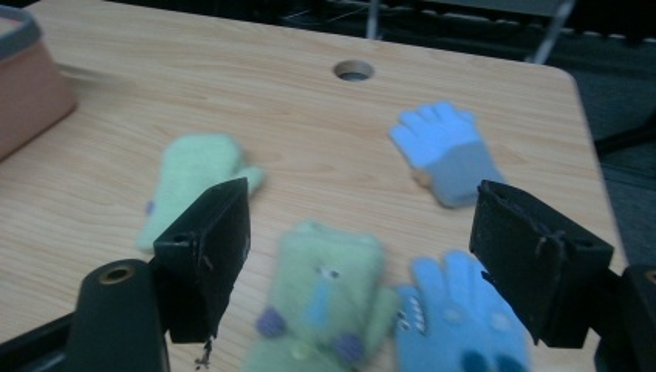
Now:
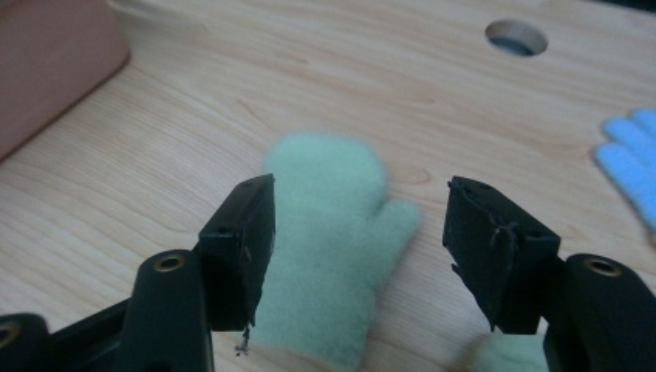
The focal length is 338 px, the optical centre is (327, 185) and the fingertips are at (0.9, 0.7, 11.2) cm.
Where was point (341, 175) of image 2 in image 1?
[210, 155]
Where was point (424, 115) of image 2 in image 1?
[282, 122]
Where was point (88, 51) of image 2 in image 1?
[45, 101]
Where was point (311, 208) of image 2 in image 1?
[191, 175]
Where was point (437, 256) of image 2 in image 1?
[276, 199]
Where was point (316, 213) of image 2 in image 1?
[193, 178]
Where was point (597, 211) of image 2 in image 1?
[385, 164]
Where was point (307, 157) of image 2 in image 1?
[190, 147]
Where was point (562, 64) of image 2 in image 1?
[381, 83]
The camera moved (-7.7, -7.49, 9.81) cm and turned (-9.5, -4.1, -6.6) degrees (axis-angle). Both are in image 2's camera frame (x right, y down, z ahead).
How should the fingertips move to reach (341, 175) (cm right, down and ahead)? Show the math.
Match in image 1: (210, 155)
Lens distortion: small
With the camera's turn undone = (210, 155) rotated by (9.5, 4.1, 6.6) degrees = (241, 86)
Shift in x = 241 − 341 = -100 px
Pixels from centre = 241 − 327 = -86 px
Depth = (focal length × move right − pixels from centre × move ahead) ÷ shift = (338 × (-7.7) − (-86) × 9.81) ÷ (-100) = (-2602.6 − (-843.66)) ÷ (-100) = -1758.94 ÷ (-100) = 17.6 cm
Right of the camera = (x − centre x) × depth ÷ focal length = (341 − 327) × 17.6 ÷ 338 = 0.7 cm
Down from the camera = (y − centre y) × depth ÷ focal length = (175 − 185) × 17.6 ÷ 338 = -0.5 cm
Offset = (right, down, depth) − fingertips = (0.7, -0.5, 17.6) − (0.9, 0.7, 11.2) = (-0.2, -1.2, 6.4) cm
Would the fingertips close on that exact spot? no
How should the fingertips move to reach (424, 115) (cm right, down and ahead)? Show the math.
Match in image 1: (282, 122)
Lens distortion: small
With the camera's turn undone = (282, 122) rotated by (9.5, 4.1, 6.6) degrees = (316, 59)
Shift in x = 316 − 424 = -108 px
Pixels from centre = 316 − 327 = -11 px
Depth = (focal length × move right − pixels from centre × move ahead) ÷ shift = (338 × (-7.7) − (-11) × 9.81) ÷ (-108) = (-2602.6 − (-107.91)) ÷ (-108) = -2494.69 ÷ (-108) = 23.1 cm
Right of the camera = (x − centre x) × depth ÷ focal length = (424 − 327) × 23.1 ÷ 338 = 6.6 cm
Down from the camera = (y − centre y) × depth ÷ focal length = (115 − 185) × 23.1 ÷ 338 = -4.8 cm
Offset = (right, down, depth) − fingertips = (6.6, -4.8, 23.1) − (0.9, 0.7, 11.2) = (5.7, -5.5, 11.9) cm
Would the fingertips close on that exact spot? no
